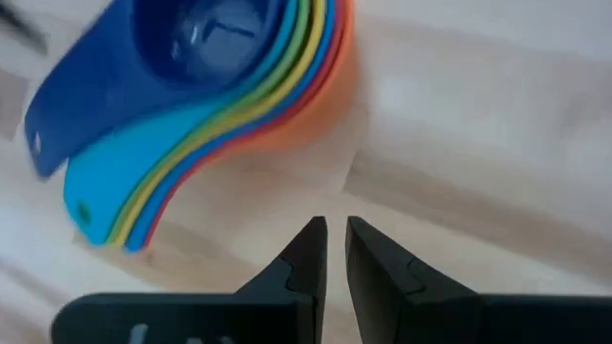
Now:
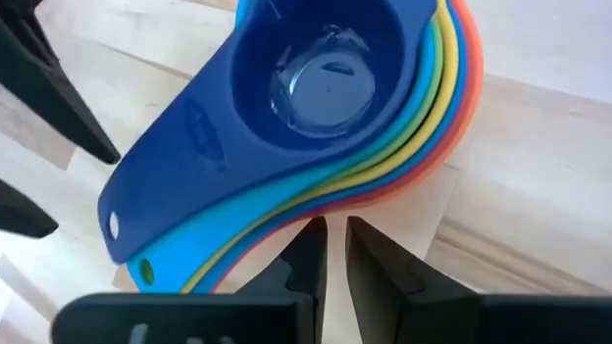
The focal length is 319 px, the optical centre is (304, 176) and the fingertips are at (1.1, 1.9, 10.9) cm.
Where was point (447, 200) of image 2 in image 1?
[360, 138]
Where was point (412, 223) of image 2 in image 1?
[328, 161]
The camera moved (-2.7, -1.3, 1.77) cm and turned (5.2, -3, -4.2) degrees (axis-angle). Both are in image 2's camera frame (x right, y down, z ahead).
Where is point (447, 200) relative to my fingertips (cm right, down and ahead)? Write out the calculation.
Same point in image 1: (360, 138)
Lens distortion: small
Without the rotation = (360, 138) rotated by (-5.2, 3, 4.2) degrees = (379, 172)
Shift in x = 379 − 447 = -68 px
Pixels from centre = 379 − 304 = 75 px
Depth = (focal length × move right − pixels from centre × move ahead) / shift = (319 × (-2.7) − 75 × 1.77) / (-68) = (-861.3 − 132.75) / (-68) = -994.05 / (-68) = 14.6 cm
Right of the camera = (x − centre x) × depth / focal length = (447 − 304) × 14.6 / 319 = 6.5 cm
Down from the camera = (y − centre y) × depth / focal length = (200 − 176) × 14.6 / 319 = 1.1 cm
Offset = (right, down, depth) − fingertips = (6.5, 1.1, 14.6) − (1.1, 1.9, 10.9) = (5.4, -0.8, 3.7) cm
If I closed now, would that point be between the fingertips? no
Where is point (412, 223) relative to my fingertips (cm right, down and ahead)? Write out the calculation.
Same point in image 1: (328, 161)
Lens distortion: small
Without the rotation = (328, 161) rotated by (-5.2, 3, 4.2) degrees = (345, 192)
Shift in x = 345 − 412 = -67 px
Pixels from centre = 345 − 304 = 41 px
Depth = (focal length × move right − pixels from centre × move ahead) / shift = (319 × (-2.7) − 41 × 1.77) / (-67) = (-861.3 − 72.57) / (-67) = -933.87 / (-67) = 13.9 cm
Right of the camera = (x − centre x) × depth / focal length = (412 − 304) × 13.9 / 319 = 4.7 cm
Down from the camera = (y − centre y) × depth / focal length = (223 − 176) × 13.9 / 319 = 2.0 cm
Offset = (right, down, depth) − fingertips = (4.7, 2.0, 13.9) − (1.1, 1.9, 10.9) = (3.6, 0.1, 3.0) cm
If I closed now, would that point be between the fingertips? no
